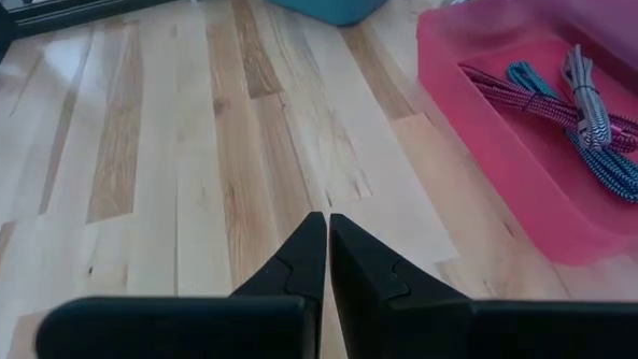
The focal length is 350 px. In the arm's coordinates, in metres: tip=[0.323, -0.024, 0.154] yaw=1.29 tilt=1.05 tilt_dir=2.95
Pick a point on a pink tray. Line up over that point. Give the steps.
Pink tray: pixel (524, 24)
Spot straight below the gripper: (345, 348)
Gap right in the image ≈ 0.220 m
Gap up in the image ≈ 0.308 m
Image right, in the arm's axes = (cos(yaw), sin(yaw)) = (cos(1.29), sin(1.29)) = (0.277, 0.961)
Image up, in the arm's axes = (-sin(yaw), cos(yaw)) = (-0.961, 0.277)
Move = gap right · image right + gap up · image up = 0.220 · (0.277, 0.961) + 0.308 · (-0.961, 0.277) = (-0.235, 0.297) m
Target = tip + move = (0.323, -0.024) + (-0.235, 0.297) = (0.088, 0.273) m
Distance to move = √((-0.235)² + 0.297²) = 0.379 m
Lined up before moving (within 0.02 m)? 0.379 ≥ 0.02, so no
